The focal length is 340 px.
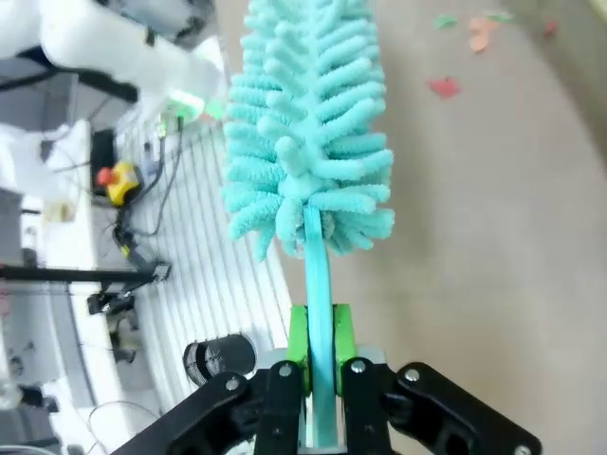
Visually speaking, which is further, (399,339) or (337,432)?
(399,339)

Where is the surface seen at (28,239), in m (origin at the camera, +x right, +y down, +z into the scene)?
(-0.918, 0.016, 0.876)

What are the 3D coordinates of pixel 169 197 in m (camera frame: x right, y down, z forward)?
(-0.298, -0.081, 0.710)

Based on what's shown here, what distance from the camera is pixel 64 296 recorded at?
738 mm

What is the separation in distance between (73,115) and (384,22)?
3335 mm

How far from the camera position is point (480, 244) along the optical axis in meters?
0.30

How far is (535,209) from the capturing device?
0.28m

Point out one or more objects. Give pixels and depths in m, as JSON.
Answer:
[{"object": "duster", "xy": [308, 133], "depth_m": 0.119}]

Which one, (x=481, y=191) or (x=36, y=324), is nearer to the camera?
(x=481, y=191)

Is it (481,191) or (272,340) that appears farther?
(272,340)

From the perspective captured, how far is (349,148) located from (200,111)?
0.63 m

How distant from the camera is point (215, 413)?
84 mm

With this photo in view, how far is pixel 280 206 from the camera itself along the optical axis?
124 millimetres

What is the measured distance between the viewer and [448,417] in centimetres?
7.7

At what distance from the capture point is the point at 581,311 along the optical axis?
0.24 meters

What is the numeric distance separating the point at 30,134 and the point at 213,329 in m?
0.74

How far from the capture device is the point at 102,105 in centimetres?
232.4

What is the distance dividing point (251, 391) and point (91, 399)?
0.83m
